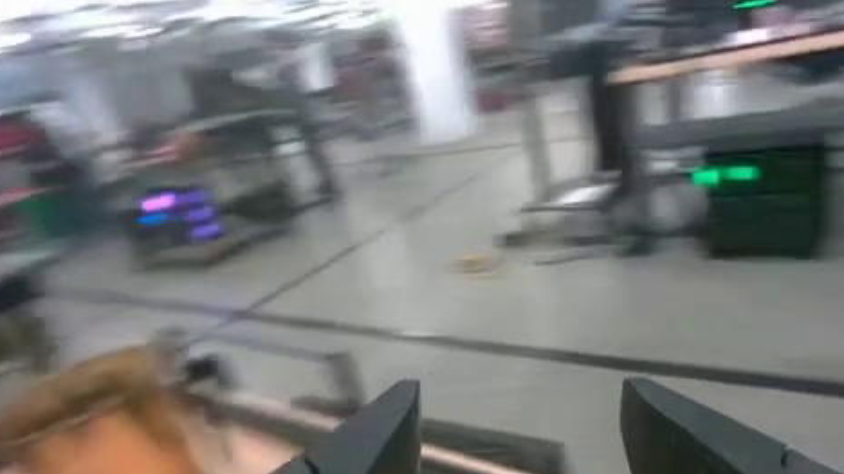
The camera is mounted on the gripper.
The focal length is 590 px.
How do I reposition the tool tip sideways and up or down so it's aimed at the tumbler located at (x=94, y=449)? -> 7.7 inches to the left and 4.6 inches down should do it.
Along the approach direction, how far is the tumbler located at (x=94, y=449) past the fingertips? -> About 5.8 inches, forward only.
